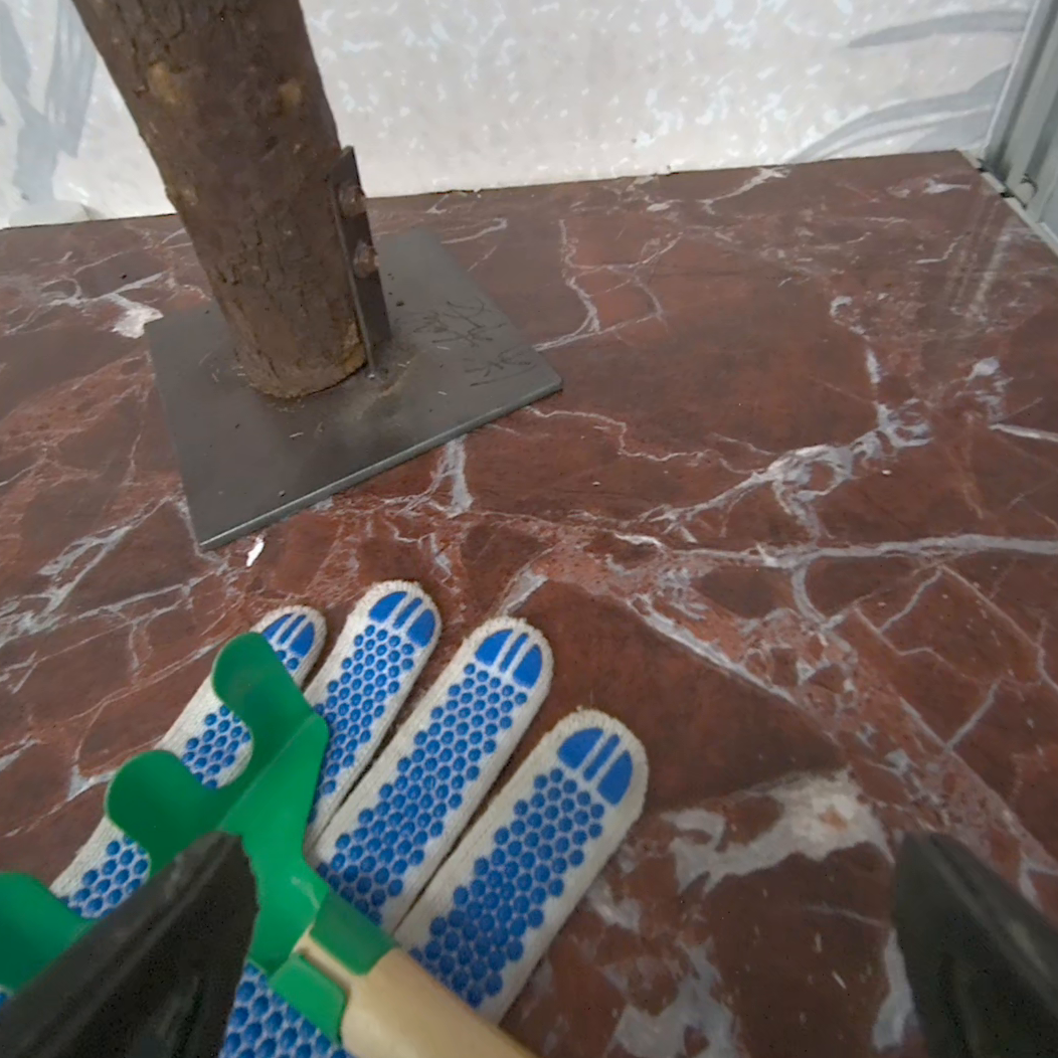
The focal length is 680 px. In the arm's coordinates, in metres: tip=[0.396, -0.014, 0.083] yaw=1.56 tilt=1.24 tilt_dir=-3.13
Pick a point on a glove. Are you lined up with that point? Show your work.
Glove: pixel (461, 753)
Going straight down, the gripper lands at: (595, 980)
Offset right in the picture ≈ -0.034 m
Offset up in the picture ≈ 0.045 m
Picture right, in the arm's axes = (cos(yaw), sin(yaw)) = (cos(1.56), sin(1.56)) = (0.011, 1.000)
Picture up, in the arm's axes = (-sin(yaw), cos(yaw)) = (-1.000, 0.011)
Move = offset right × picture right + offset up × picture up = -0.034 × (0.011, 1.000) + 0.045 × (-1.000, 0.011) = (-0.045, -0.034) m
Goal = tip + move = (0.396, -0.014) + (-0.045, -0.034) = (0.351, -0.048) m
Distance to move = √((-0.045)² + (-0.034)²) = 0.056 m
Lined up (within 0.02 m)? 0.056 ≥ 0.02, so no
